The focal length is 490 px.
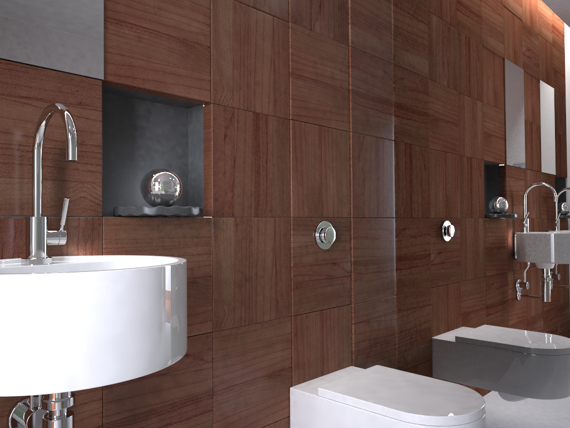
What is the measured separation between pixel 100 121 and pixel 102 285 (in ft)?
1.83

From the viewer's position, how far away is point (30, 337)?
2.23 ft

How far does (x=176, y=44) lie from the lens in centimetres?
130

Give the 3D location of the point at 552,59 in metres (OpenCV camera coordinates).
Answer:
(0.88, -0.51, 1.62)

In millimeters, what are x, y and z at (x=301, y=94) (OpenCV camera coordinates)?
(55, -397, 1640)

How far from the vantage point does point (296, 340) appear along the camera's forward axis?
5.25 ft

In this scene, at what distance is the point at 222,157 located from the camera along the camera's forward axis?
1.40m

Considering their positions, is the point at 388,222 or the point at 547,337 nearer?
the point at 547,337

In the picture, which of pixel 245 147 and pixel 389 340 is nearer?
pixel 245 147

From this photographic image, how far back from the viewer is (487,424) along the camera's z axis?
1.76 m

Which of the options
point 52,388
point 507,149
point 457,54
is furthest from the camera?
point 457,54

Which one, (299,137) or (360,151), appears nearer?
(299,137)

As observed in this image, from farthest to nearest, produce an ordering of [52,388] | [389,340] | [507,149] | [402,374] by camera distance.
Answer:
1. [389,340]
2. [507,149]
3. [402,374]
4. [52,388]

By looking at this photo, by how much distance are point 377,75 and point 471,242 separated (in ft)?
2.42

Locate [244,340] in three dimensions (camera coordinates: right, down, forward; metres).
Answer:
(-0.12, 0.37, 1.45)

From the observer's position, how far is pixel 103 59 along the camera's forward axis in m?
1.15

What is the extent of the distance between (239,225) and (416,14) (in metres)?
1.19

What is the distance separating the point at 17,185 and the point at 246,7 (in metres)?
0.84

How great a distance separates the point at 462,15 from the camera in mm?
1835

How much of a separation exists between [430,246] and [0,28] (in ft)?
5.08

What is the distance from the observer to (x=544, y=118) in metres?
1.64

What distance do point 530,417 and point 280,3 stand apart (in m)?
1.60

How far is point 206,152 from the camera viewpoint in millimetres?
1396
